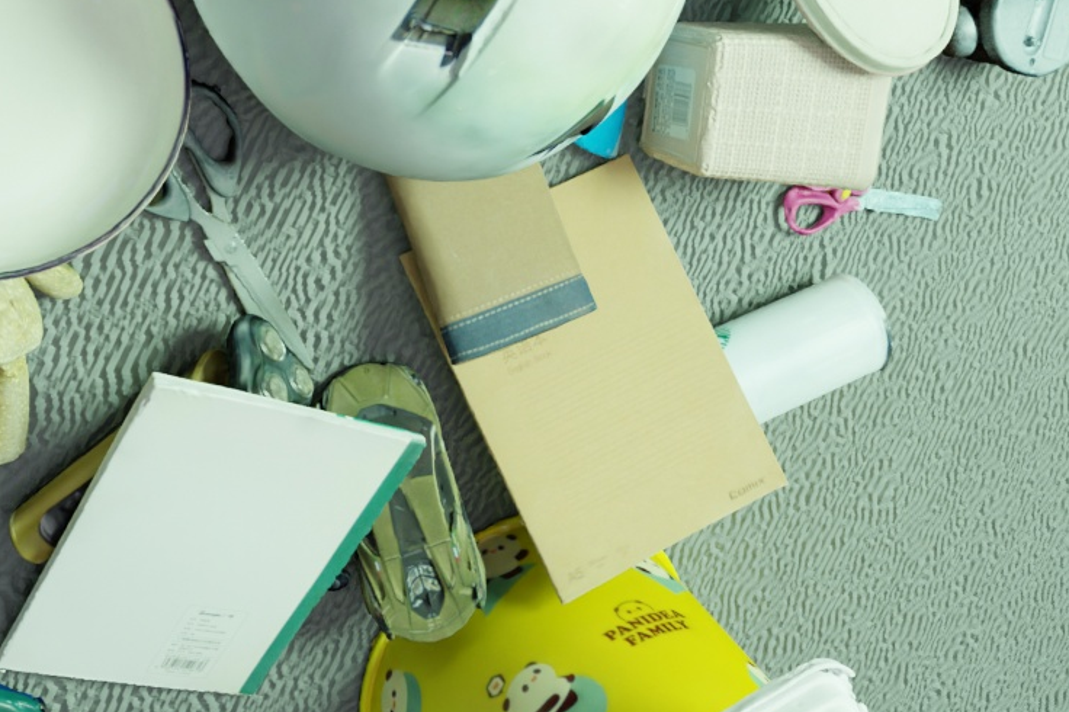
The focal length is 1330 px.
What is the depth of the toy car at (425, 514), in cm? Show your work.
Edge pixels: (374, 361), (437, 641)
Physical span across the view ≈ 15.9 cm
Span in the image = √((437 − 374)² + (641 − 361)²) = 287 px
Depth = focal length × physical span ÷ span in the image = 1330 × 15.9 ÷ 287 = 73.7 cm
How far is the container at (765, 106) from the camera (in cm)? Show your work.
Edge pixels: (645, 93), (886, 114)
Physical span across the view ≈ 13.8 cm
Span in the image = √((886 − 645)² + (114 − 93)²) = 242 px
Depth = focal length × physical span ÷ span in the image = 1330 × 13.8 ÷ 242 = 75.8 cm
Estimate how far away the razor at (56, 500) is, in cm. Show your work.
Edge pixels: (10, 527), (298, 356)
Physical span across the view ≈ 17.1 cm
Span in the image = √((298 − 10)² + (527 − 356)²) = 335 px
Depth = focal length × physical span ÷ span in the image = 1330 × 17.1 ÷ 335 = 67.9 cm
